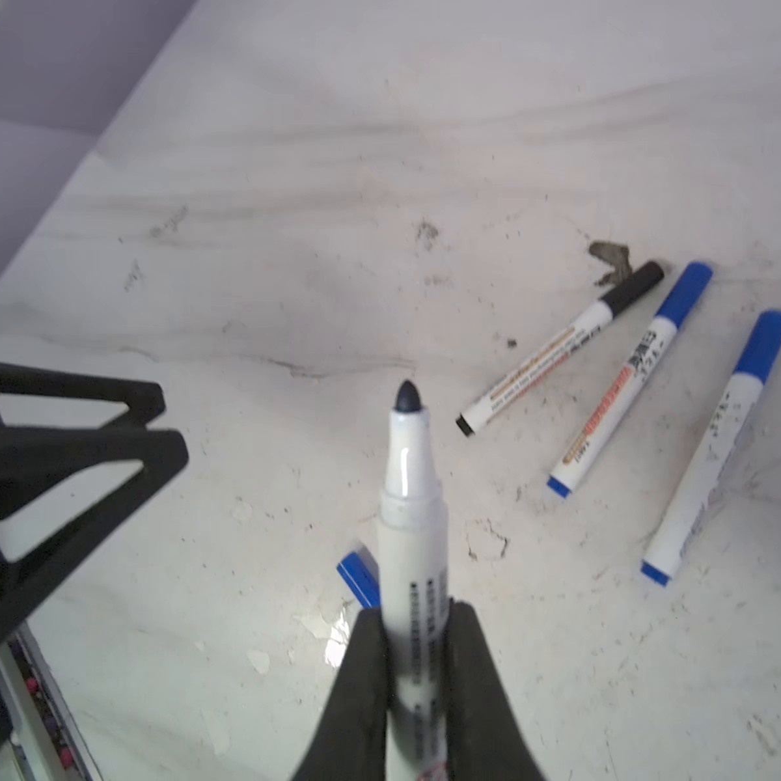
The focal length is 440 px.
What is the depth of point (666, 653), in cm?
20.5
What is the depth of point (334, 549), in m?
0.269
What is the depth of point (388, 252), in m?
0.312
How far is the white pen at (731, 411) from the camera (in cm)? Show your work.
Real span ≈ 13.9 cm
Endpoints: (652, 579), (780, 311)
Span in the image = √((780 - 652)² + (579 - 311)²) = 297 px
Distance = focal length × real span / span in the image = 440 × 13.9 / 297 = 20.6 cm
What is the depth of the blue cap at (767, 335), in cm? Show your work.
Real span ≈ 3.4 cm
Endpoints: (750, 375), (778, 310)
Span in the image = √((778 - 750)² + (375 - 310)²) = 71 px
Distance = focal length × real span / span in the image = 440 × 3.4 / 71 = 21.1 cm
